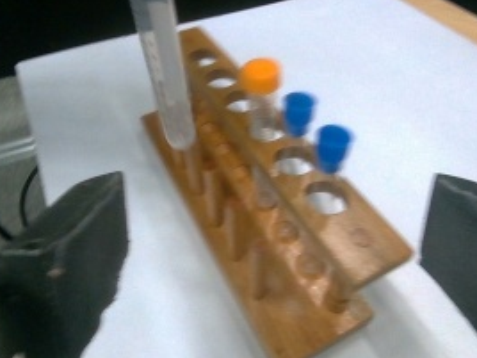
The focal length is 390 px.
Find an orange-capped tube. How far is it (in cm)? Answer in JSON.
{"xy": [260, 77], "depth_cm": 20.2}
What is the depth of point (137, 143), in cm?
34.9
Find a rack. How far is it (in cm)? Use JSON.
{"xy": [305, 262], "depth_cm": 25.2}
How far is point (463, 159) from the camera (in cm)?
33.5
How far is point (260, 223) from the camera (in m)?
0.273
